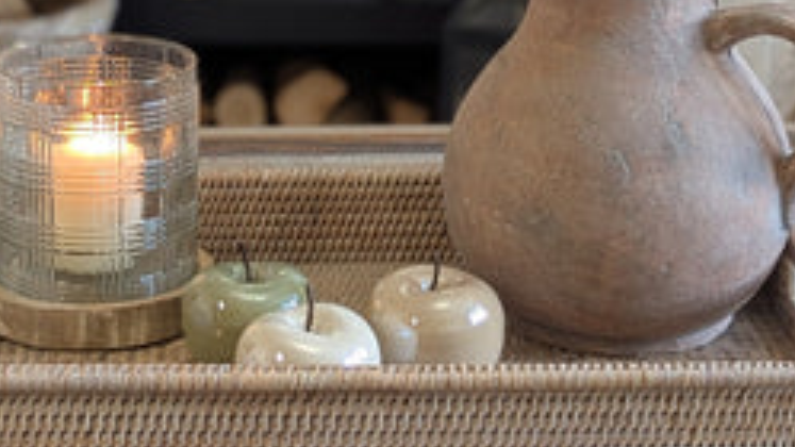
is the lit candle at pixel (97, 196) thinner than 0.11 m across
1. No
2. Yes
2

Looking at this photo, what's the depth of the lit candle at pixel (97, 196)?
1. 1.18 m
2. 0.70 m
3. 2.01 m
4. 0.41 m
3

How wide should I open the fingers to get around the terracotta pitcher at pixel (633, 154)?
1. 0.16 m
2. 0.11 m
3. 0.23 m
3

Now find how far the glass candle holder at pixel (94, 167) is from the terracotta pitcher at pixel (633, 154).
1. 1.36 m
2. 0.34 m
3. 0.54 m
4. 0.86 m
2

